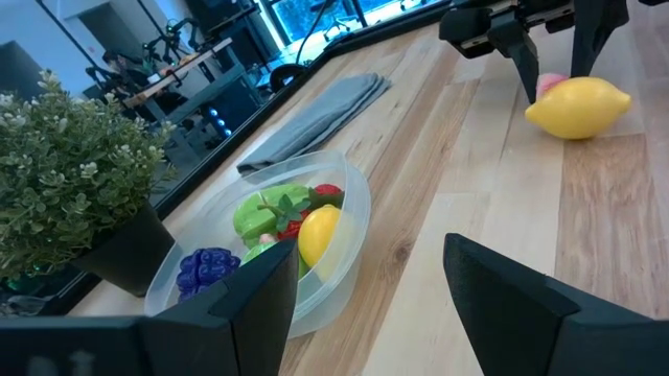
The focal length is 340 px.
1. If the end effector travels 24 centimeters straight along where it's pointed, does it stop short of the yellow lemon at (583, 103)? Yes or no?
no
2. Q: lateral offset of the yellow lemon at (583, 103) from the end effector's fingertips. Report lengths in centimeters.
right 16.3 centimeters
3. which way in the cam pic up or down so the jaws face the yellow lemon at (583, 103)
up
